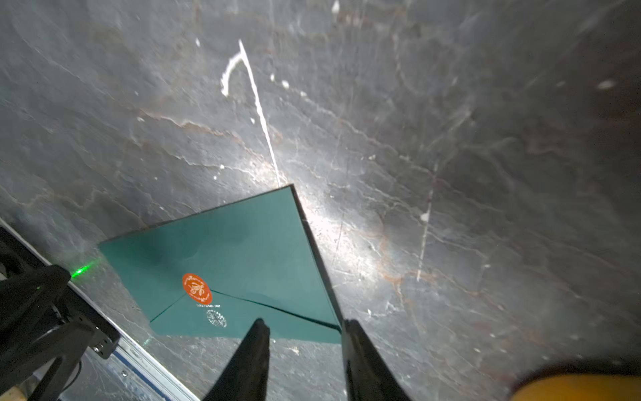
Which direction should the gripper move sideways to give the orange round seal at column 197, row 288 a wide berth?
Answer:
right
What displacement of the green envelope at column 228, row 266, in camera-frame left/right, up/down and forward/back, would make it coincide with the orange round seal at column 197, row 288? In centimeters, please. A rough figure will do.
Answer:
left by 3 cm; down by 2 cm; forward by 2 cm
